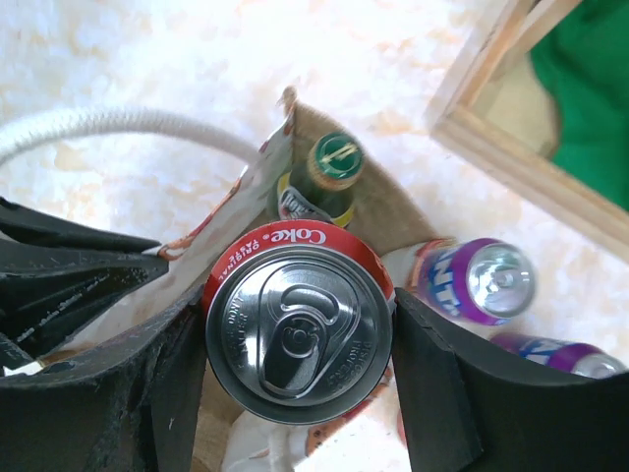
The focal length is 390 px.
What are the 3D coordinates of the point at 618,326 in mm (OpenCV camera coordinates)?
(323, 93, 404)

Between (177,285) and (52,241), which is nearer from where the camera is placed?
(52,241)

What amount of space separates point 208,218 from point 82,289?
0.08 meters

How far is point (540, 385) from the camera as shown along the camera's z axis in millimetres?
49

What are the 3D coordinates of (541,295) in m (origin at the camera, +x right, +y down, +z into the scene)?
(0.236, 0.059, 0.398)

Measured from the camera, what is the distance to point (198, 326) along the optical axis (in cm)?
11.5

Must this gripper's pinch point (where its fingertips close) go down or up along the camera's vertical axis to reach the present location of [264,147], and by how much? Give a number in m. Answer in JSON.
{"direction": "up", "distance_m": 0.074}

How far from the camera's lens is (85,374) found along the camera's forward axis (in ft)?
0.22

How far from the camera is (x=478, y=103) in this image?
416 mm

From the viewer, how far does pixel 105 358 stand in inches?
3.12

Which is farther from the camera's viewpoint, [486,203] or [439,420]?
[486,203]

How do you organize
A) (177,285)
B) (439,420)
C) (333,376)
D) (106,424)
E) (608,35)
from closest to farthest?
(106,424) < (439,420) < (333,376) < (177,285) < (608,35)

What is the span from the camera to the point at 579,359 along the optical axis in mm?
274

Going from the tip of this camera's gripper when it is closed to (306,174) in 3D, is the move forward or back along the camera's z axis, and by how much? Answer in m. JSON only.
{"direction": "forward", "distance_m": 0.077}

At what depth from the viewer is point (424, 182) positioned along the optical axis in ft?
1.31

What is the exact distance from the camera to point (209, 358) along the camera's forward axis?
11.4cm

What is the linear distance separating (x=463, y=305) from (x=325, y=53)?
29.4 cm

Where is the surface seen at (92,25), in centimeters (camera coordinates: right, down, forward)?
(-22.2, -21.4, 38.1)

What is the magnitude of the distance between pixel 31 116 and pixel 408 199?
0.36 meters

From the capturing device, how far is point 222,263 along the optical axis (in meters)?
0.12

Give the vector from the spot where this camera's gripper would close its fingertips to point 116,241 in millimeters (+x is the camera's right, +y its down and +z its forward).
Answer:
(-101, -19, 54)

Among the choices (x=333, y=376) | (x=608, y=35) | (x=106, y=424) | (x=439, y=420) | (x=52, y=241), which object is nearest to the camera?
(x=106, y=424)

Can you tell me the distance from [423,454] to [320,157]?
5.40 inches

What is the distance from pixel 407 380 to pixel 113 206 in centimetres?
33.3

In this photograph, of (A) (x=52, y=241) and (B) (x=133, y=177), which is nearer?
(A) (x=52, y=241)

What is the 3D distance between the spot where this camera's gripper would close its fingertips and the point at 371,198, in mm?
123

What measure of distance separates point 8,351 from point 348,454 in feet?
0.94
